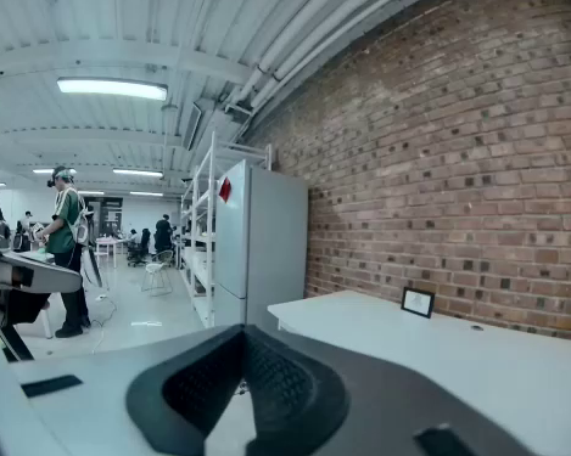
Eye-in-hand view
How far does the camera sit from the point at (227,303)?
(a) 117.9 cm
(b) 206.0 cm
(a)

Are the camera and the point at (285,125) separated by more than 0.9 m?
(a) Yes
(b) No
(a)

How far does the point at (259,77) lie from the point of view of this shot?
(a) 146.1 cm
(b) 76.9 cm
(a)

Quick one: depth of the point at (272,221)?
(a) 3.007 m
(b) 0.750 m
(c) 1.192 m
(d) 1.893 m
(c)

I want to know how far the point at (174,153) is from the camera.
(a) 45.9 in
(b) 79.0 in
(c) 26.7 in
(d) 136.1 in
(d)

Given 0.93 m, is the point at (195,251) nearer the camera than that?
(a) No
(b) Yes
(a)

